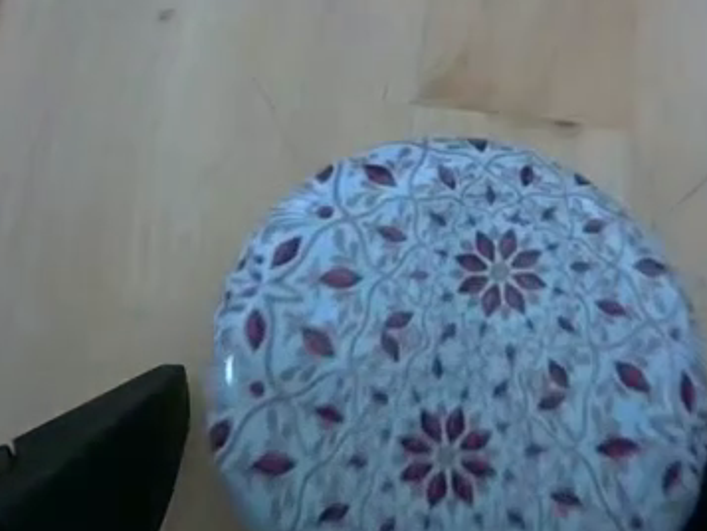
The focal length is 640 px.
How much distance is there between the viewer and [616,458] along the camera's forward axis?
0.077m

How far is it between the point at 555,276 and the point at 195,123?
0.302 ft

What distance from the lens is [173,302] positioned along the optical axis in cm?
13.1

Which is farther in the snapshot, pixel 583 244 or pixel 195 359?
pixel 195 359

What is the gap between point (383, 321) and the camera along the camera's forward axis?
0.268 feet

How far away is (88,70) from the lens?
0.478 ft

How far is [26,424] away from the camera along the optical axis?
0.399 ft

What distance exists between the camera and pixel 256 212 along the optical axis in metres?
0.139

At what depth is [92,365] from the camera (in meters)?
0.126

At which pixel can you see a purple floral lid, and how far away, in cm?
(470, 385), 7.9 cm

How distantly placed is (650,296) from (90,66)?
127mm

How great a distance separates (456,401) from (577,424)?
15mm

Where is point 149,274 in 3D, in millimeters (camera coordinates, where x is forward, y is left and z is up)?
(133, 42, -2)

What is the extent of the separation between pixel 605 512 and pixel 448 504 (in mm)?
18

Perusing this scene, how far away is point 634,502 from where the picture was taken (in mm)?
76

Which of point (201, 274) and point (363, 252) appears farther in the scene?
point (201, 274)

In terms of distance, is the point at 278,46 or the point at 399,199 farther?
the point at 278,46

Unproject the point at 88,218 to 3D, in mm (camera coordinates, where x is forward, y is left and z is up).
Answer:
(135, 56, 10)
